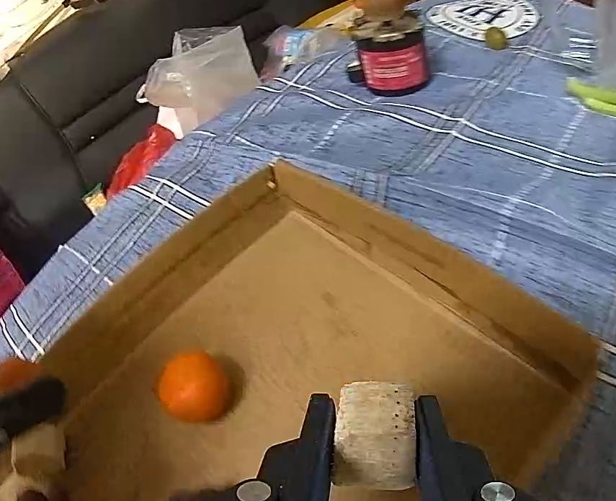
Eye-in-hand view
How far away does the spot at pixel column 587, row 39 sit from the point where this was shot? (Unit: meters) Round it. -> Its depth is about 0.34 m.
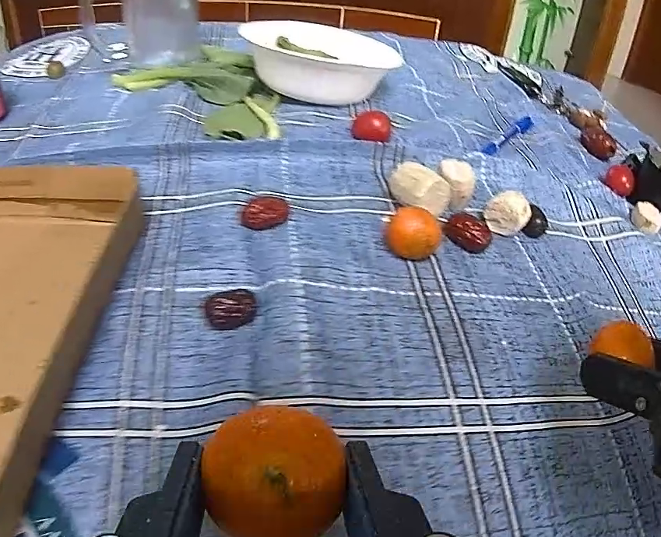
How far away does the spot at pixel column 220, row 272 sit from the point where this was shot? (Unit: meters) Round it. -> Its depth is about 0.25 m.
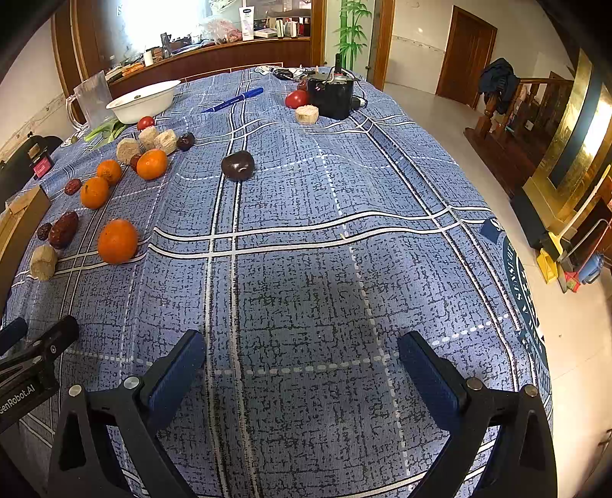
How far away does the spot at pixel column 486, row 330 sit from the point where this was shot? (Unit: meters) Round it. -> Its depth is about 0.09 m.
